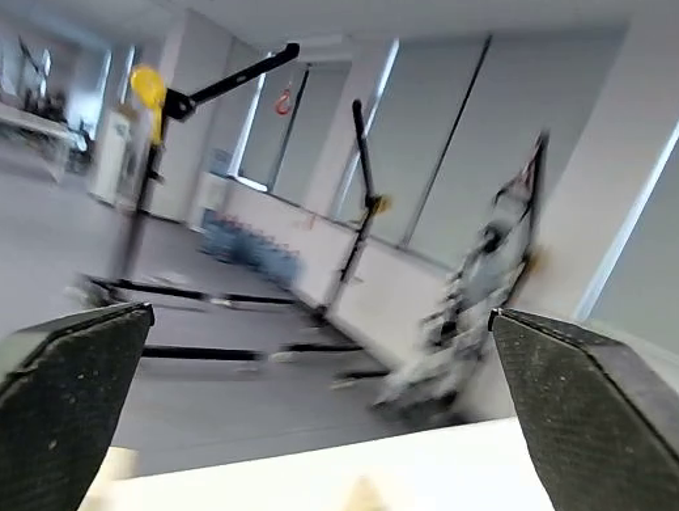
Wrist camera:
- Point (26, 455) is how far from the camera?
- Approx. 2.4 inches
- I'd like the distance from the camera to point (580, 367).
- Approx. 2.7 inches
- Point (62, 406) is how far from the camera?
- Approx. 2.6 inches
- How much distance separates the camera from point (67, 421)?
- Approx. 2.7 inches
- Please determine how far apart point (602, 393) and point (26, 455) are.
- Approx. 3.6 inches
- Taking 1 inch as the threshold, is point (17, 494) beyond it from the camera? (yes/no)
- Yes
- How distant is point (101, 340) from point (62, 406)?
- Approx. 0.5 inches
